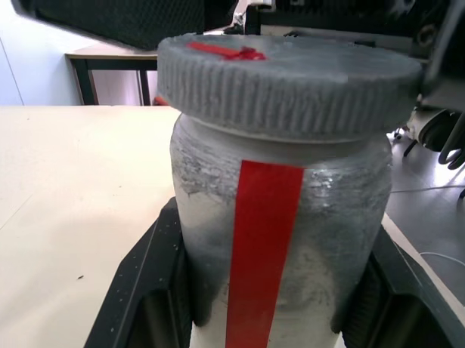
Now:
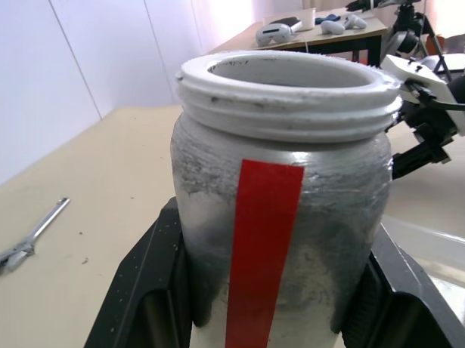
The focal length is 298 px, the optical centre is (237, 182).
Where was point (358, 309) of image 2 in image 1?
on the gripper
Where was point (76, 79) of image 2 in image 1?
out of view
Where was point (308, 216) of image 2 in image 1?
on the gripper
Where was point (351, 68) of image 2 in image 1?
moved
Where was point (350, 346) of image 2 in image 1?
on the gripper
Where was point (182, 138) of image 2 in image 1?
on the gripper
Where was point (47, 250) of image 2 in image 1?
out of view
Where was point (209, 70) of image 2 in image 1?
moved
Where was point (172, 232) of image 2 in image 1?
on the gripper
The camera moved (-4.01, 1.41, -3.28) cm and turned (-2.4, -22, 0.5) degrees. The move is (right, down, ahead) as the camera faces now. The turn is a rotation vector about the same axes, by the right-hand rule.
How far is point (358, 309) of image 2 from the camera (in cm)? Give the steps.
In image 1: it moves with the camera, so can't triangulate
Depth by eye ≈ 6.5 cm
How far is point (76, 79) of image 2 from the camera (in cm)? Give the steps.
In image 1: out of view, so can't triangulate
Depth by eye ≈ 64.9 cm
